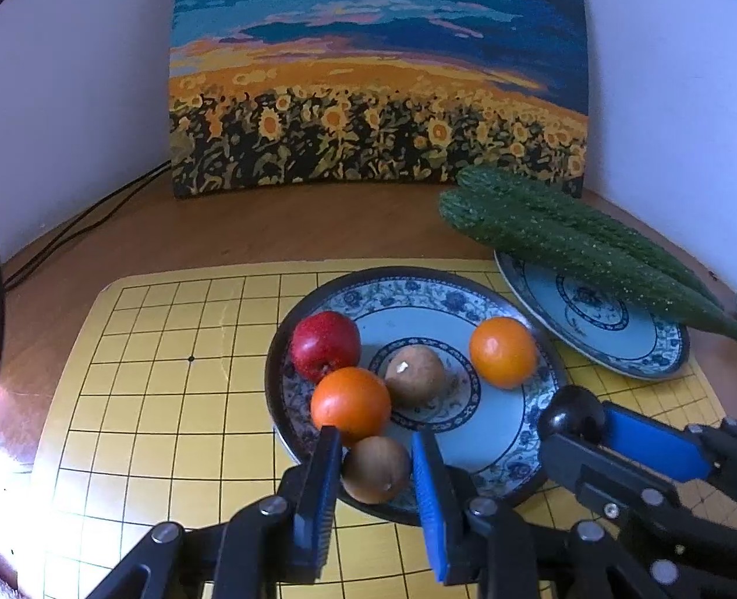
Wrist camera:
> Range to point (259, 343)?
~18 centimetres
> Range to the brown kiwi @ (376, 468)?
~11 centimetres
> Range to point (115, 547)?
~9 centimetres
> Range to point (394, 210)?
~32 centimetres
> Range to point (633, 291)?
~20 centimetres
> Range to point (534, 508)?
~13 centimetres
